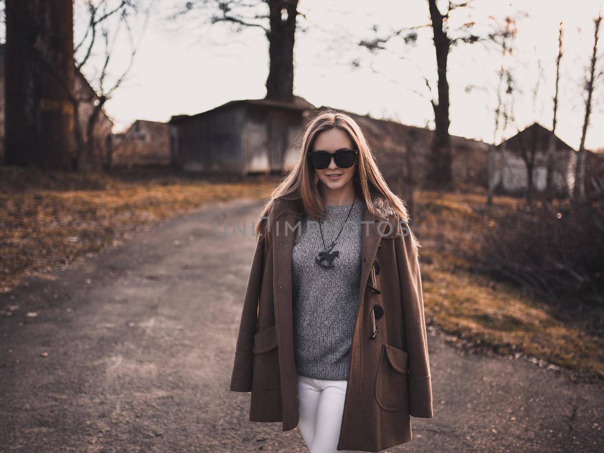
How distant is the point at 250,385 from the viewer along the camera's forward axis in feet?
7.00

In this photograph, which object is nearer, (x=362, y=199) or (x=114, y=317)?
(x=362, y=199)

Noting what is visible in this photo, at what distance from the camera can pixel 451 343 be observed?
4623 millimetres

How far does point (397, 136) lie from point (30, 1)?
39.0 ft

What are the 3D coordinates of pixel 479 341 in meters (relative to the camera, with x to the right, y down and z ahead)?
(2.04, 1.32, 4.63)

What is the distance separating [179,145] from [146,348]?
2148 centimetres

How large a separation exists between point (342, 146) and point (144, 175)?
17751mm

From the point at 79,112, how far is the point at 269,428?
18.1m

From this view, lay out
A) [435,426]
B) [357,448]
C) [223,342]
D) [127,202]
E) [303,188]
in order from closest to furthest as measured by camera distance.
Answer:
[357,448]
[303,188]
[435,426]
[223,342]
[127,202]

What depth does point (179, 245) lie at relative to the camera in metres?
8.07

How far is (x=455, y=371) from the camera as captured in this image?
3.99m

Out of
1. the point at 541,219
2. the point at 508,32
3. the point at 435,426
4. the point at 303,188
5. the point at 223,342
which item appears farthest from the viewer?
the point at 508,32

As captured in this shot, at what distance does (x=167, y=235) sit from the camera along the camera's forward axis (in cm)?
876

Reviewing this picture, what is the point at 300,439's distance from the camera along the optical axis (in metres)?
3.02

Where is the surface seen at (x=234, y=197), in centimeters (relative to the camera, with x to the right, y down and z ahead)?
(-238, -103, 1437)

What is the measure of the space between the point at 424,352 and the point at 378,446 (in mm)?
487

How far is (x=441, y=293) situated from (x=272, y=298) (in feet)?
15.6

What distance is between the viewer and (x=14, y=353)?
3.88m

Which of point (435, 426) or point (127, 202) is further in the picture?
point (127, 202)

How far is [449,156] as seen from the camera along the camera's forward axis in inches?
677

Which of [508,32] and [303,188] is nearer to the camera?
[303,188]

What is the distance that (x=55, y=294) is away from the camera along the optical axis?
5.30 meters

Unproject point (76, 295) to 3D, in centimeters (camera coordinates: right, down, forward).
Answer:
(-293, 89, 534)
